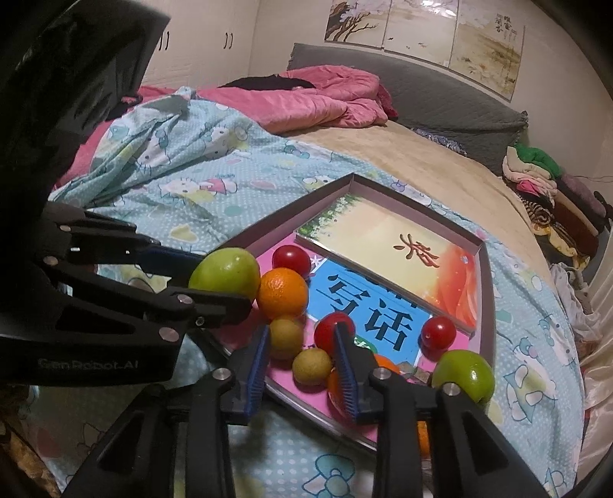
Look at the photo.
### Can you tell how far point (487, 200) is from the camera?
About 548 millimeters

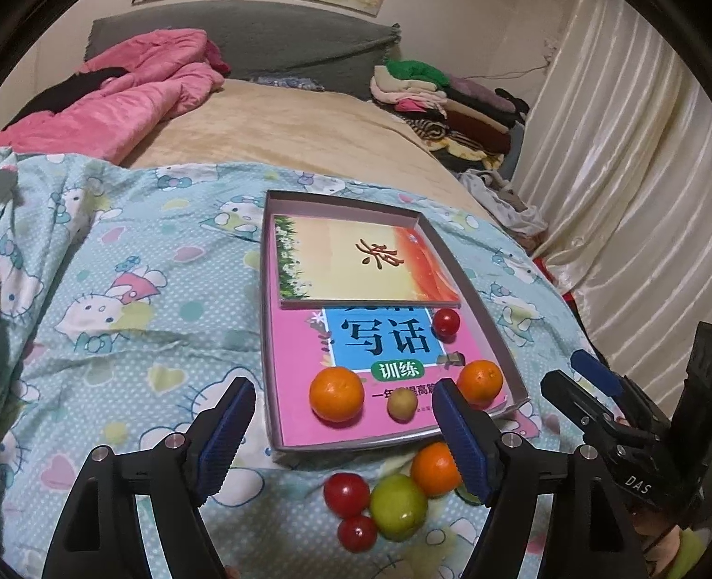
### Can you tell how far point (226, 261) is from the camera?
About 264 millimeters

